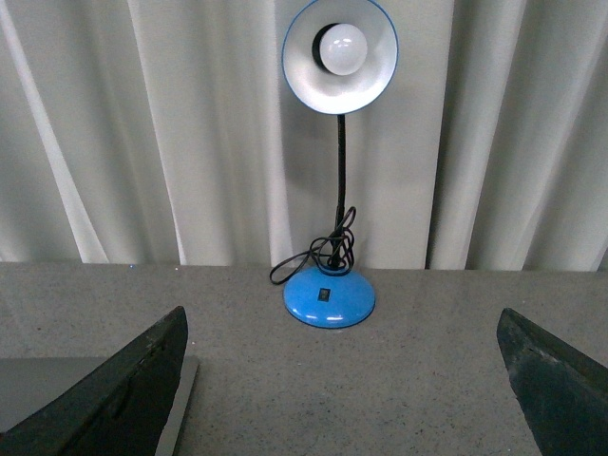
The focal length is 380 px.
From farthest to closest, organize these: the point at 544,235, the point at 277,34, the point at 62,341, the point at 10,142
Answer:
the point at 544,235 > the point at 10,142 > the point at 62,341 > the point at 277,34

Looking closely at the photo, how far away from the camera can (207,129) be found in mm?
543

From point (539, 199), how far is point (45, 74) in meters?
0.72

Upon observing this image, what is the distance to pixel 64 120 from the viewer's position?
0.52m

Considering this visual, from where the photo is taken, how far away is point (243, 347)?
0.49 metres

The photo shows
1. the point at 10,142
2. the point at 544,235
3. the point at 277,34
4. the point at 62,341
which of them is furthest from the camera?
the point at 544,235

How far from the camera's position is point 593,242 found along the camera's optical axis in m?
0.61

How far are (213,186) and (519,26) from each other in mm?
457

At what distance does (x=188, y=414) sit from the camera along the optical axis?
407 mm

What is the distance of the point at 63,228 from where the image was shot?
65.1cm

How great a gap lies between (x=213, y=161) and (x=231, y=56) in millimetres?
149

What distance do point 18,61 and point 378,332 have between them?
58.9 cm

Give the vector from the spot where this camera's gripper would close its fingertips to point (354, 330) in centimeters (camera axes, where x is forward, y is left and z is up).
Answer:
(42.2, -6.2, -11.2)

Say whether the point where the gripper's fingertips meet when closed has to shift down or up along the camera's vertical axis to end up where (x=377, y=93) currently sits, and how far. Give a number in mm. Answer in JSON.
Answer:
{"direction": "up", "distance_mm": 166}

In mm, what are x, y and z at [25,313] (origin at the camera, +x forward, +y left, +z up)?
(546, 407, -117)

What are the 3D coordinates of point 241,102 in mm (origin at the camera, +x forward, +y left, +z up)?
(548, 91, 189)

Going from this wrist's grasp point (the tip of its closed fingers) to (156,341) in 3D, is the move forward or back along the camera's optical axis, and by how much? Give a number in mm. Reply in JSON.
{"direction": "back", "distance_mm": 19}

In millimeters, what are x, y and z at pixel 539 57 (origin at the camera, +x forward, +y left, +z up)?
(493, -309, 231)

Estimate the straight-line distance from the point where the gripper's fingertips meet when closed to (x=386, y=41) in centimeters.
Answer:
35.1

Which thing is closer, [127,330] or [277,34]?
[277,34]

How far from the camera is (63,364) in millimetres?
451

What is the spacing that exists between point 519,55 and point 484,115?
0.09m

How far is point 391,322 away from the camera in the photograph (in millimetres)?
534

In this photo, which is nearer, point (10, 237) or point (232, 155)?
point (232, 155)

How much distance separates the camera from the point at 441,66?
0.48 m

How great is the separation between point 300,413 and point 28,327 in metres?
0.40

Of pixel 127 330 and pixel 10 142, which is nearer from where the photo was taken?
pixel 127 330
